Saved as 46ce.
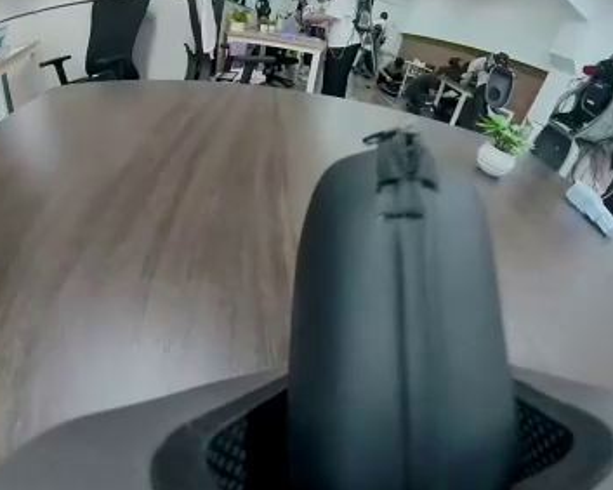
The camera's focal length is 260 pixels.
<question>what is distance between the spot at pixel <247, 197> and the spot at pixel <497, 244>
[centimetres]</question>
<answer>23.9</answer>
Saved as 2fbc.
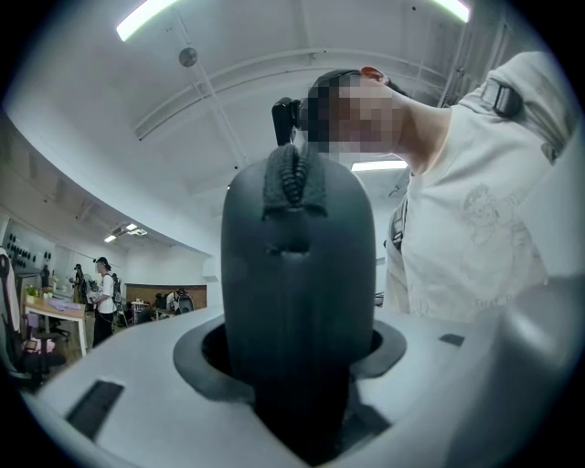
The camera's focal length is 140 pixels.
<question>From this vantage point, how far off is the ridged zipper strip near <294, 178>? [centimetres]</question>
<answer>5.5</answer>
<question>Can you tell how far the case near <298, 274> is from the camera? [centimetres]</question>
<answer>4.8</answer>
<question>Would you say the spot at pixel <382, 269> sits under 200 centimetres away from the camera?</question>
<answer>Nope</answer>
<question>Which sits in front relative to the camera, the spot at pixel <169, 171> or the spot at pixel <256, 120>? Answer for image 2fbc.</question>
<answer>spot at pixel <256, 120></answer>
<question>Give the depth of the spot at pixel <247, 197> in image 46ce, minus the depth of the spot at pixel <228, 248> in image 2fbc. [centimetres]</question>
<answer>16.3</answer>
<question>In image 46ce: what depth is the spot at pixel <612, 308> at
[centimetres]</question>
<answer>15.3</answer>
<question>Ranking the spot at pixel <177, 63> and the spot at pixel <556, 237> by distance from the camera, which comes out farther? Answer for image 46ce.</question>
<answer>spot at pixel <177, 63></answer>
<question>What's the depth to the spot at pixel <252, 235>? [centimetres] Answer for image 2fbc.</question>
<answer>5.2</answer>
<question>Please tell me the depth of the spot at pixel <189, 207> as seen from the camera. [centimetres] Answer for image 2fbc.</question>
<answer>263.9</answer>
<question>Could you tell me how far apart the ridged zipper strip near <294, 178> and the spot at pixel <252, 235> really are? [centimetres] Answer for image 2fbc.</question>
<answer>2.8</answer>
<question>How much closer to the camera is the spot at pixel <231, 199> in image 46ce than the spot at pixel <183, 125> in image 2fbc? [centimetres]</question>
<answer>129.1</answer>
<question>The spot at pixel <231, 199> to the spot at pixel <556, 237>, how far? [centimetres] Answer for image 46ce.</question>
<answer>38.2</answer>
